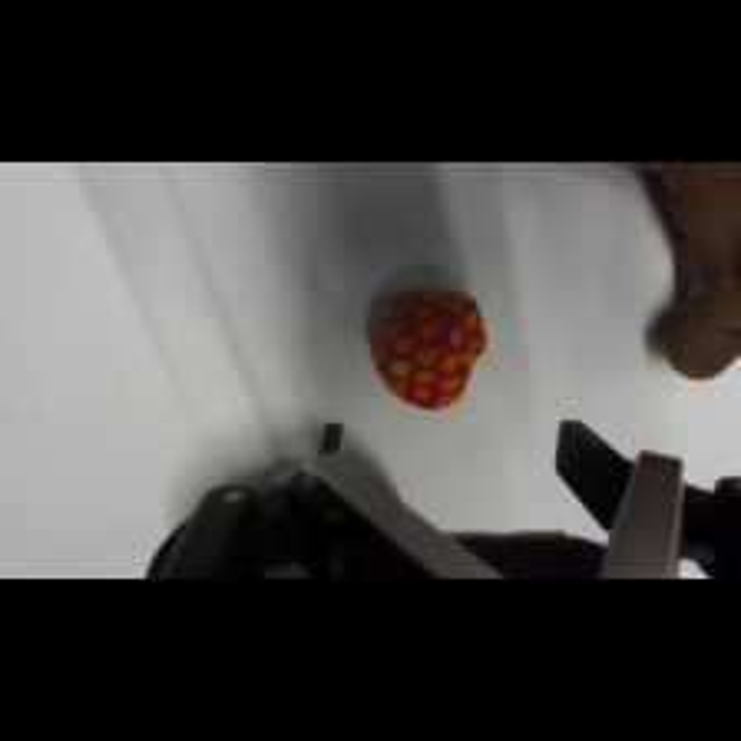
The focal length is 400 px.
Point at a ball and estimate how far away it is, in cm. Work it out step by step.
Pixel: (428, 348)
Edge pixels: (399, 395), (451, 291)
Span in the image = sqrt((451 - 399)^2 + (395 - 291)^2) = 116 px
Actual span ≈ 6.6 cm
Depth = focal length * actual span / span in the image = 400 * 6.6 / 116 = 22.8 cm
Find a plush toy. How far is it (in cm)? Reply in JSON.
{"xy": [702, 266], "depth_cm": 23.3}
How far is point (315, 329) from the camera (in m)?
0.265
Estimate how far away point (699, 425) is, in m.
0.295
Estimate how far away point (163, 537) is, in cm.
30.5
